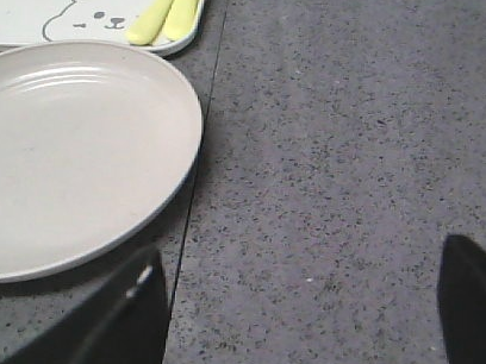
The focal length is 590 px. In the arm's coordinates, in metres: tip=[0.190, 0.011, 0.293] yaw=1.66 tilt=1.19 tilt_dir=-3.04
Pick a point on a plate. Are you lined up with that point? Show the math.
Plate: at (58, 144)
Where the gripper would land, going straight down: below the picture
Error right in the picture: about -0.171 m
Error up in the picture: about 0.216 m
Picture right, in the arm's axes = (cos(yaw), sin(yaw)) = (cos(1.66), sin(1.66)) = (-0.089, 0.996)
Picture up, in the arm's axes = (-sin(yaw), cos(yaw)) = (-0.996, -0.089)
Move = error right * picture right + error up * picture up = -0.171 * (-0.089, 0.996) + 0.216 * (-0.996, -0.089) = (-0.200, -0.190) m
Target = tip + move = (0.190, 0.011) + (-0.200, -0.190) = (-0.010, -0.179) m
Distance to move = sqrt((-0.200)^2 + (-0.190)^2) = 0.276 m
Lined up (within 0.02 m)? 0.276 >= 0.02, so no
